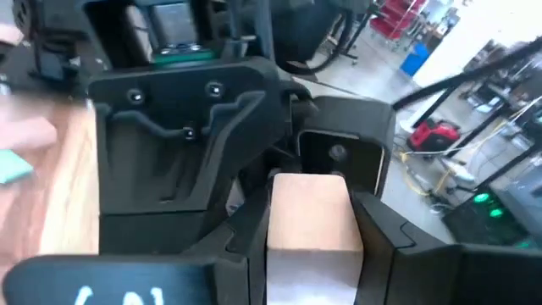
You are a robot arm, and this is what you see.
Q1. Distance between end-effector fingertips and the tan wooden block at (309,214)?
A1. 1.7 cm

